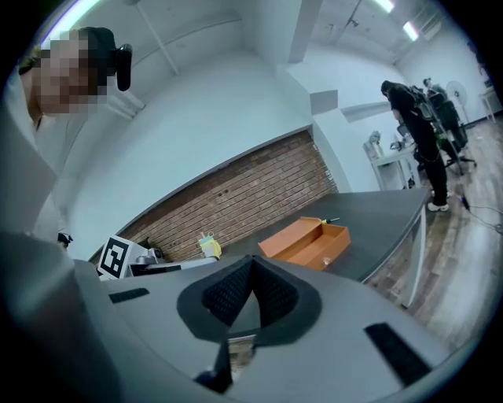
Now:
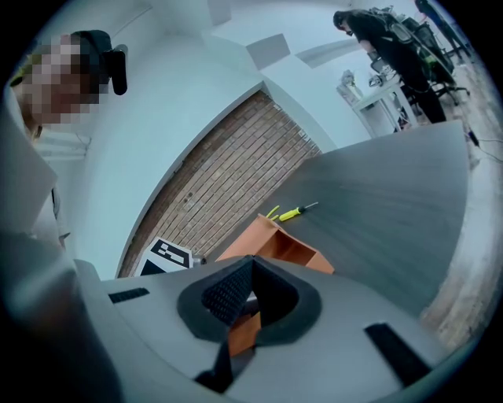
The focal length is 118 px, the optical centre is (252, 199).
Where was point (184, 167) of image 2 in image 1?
[229, 167]
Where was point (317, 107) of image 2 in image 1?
[346, 157]
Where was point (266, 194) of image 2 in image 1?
[287, 212]
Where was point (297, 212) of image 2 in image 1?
[325, 222]
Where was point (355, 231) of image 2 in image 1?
[359, 229]
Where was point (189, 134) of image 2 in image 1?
[245, 144]
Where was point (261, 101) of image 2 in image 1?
[304, 138]
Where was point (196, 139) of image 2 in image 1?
[249, 150]
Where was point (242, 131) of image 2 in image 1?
[284, 157]
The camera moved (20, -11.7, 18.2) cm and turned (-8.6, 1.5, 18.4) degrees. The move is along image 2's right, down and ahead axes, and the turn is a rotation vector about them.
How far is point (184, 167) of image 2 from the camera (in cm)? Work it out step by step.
Same point in image 1: (229, 167)
Lens distortion: too large to triangulate
Depth ≈ 89.9 cm
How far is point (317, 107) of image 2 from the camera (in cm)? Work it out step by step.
Same point in image 1: (346, 157)
Lens distortion: too large to triangulate
Depth ≈ 68.1 cm
